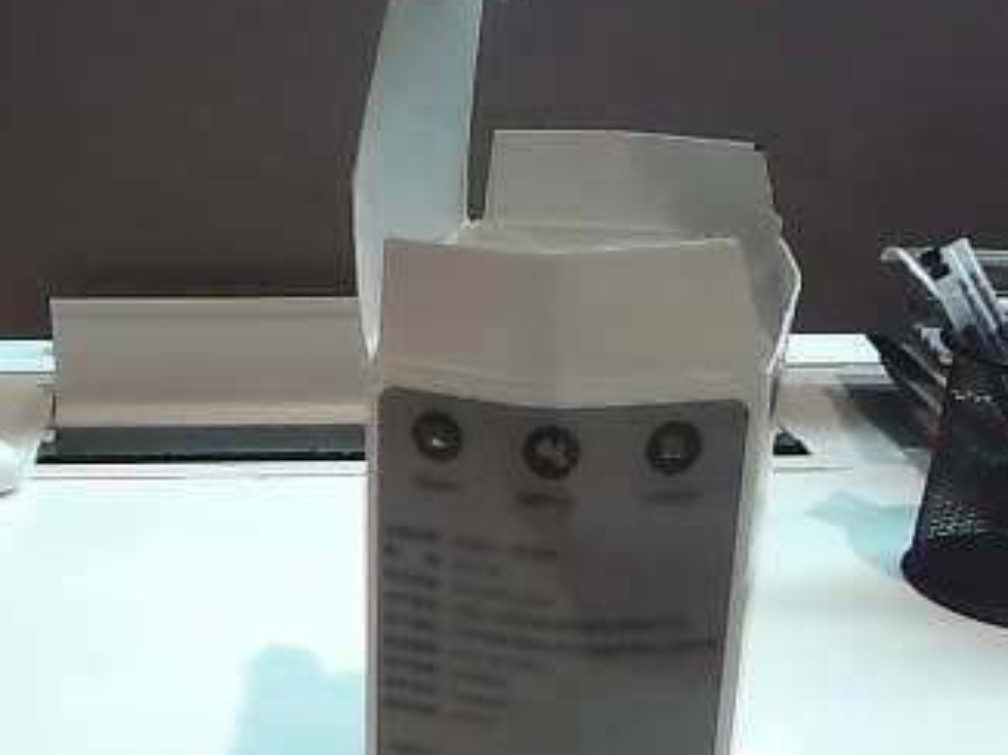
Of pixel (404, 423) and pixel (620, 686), pixel (404, 423) is higher.
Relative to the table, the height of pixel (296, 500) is 0.0 cm.
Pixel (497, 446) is 15.2 cm above the table.
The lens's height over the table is 25.0 cm.
